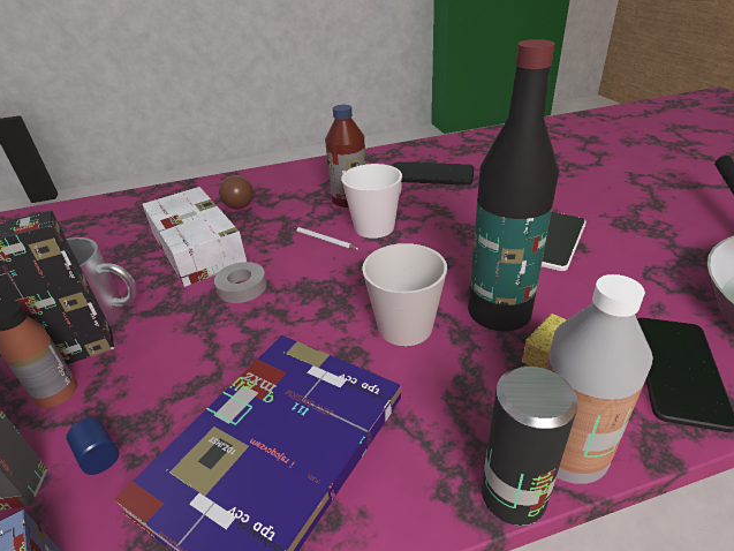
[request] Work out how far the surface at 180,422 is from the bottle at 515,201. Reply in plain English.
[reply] 16 inches
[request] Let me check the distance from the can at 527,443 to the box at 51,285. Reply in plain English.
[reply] I get 19 inches.
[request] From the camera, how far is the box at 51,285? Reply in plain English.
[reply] Somewhere near 20 inches.
